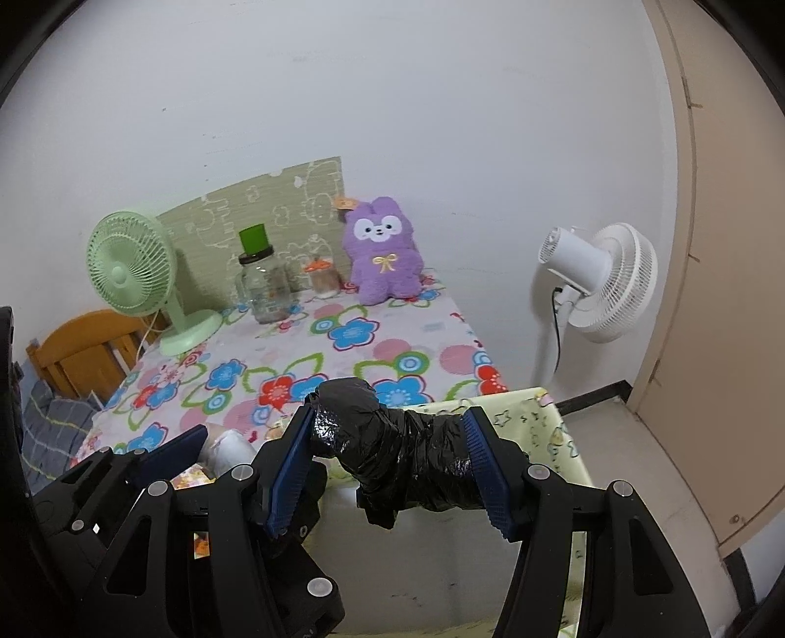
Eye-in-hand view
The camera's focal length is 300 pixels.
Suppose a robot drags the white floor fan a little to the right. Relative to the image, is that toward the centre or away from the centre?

away from the centre

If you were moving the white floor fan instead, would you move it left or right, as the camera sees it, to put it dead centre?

left

